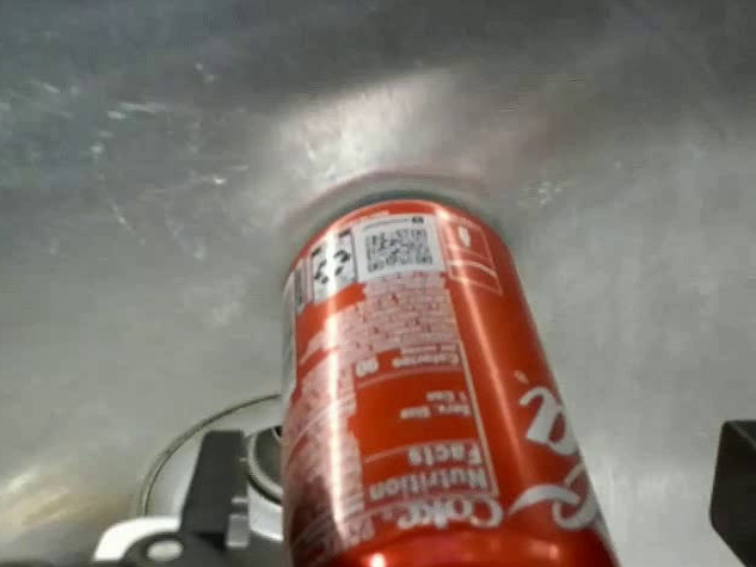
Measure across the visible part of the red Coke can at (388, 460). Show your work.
Physical size ≈ 5.2 cm
Edge pixels: (282, 498), (561, 400)
Apparent size = √((561 − 282)² + (498 − 400)²) = 296 px
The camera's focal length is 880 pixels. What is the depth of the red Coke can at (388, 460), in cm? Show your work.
Distance = focal length × physical size ÷ apparent size = 880 × 5.2 ÷ 296 = 15.5 cm
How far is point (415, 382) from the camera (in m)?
0.15
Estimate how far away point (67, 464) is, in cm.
23.3
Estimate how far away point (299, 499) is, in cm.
14.9
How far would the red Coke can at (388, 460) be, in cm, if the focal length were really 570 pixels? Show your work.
Distance = focal length × physical size ÷ apparent size = 570 × 5.2 ÷ 296 = 10.0 cm
